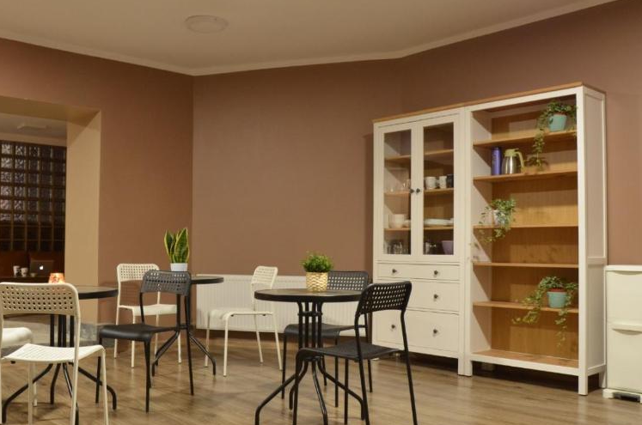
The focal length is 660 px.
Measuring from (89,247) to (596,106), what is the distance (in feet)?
14.8

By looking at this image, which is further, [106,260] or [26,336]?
[106,260]

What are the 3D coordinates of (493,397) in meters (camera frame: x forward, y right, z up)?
(4.30, 1.11, -1.20)

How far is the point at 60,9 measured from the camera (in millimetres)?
5026

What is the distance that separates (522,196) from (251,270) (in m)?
2.77

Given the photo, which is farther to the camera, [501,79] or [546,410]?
[501,79]

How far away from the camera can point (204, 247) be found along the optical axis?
22.2 feet

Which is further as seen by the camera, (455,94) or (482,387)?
(455,94)

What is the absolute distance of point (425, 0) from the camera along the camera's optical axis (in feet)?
16.1

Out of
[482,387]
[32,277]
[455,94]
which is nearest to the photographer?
[482,387]

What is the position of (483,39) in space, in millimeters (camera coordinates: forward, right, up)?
(5566, 1351, 1445)

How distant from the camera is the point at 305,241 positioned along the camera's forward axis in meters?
6.39

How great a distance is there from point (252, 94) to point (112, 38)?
1505 millimetres

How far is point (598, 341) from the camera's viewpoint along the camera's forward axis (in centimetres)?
461

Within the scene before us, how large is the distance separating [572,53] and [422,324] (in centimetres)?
236

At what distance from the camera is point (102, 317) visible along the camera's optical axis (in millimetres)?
6070

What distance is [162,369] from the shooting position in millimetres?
5125

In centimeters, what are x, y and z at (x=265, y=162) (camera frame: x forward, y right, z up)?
(660, -56, 50)

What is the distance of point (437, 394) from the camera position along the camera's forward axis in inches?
171

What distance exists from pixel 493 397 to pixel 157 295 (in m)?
3.25

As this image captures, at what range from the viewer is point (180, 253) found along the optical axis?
500cm

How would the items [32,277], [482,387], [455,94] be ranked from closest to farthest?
[482,387], [455,94], [32,277]

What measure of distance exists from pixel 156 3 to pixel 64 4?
0.69m
